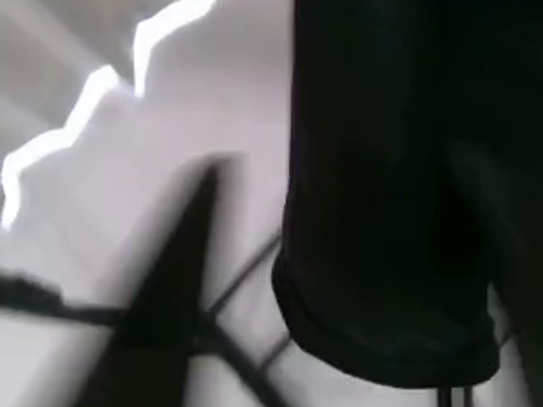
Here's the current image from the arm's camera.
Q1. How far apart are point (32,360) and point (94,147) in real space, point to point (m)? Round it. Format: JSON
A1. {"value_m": 0.43}

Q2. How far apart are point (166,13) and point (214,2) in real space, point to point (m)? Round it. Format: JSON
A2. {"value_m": 0.11}

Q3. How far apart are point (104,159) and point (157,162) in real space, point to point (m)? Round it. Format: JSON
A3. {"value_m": 0.12}

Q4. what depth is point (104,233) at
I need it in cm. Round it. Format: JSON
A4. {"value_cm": 114}

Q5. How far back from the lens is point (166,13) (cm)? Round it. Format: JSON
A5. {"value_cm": 124}

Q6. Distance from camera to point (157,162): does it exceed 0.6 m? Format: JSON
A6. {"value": true}

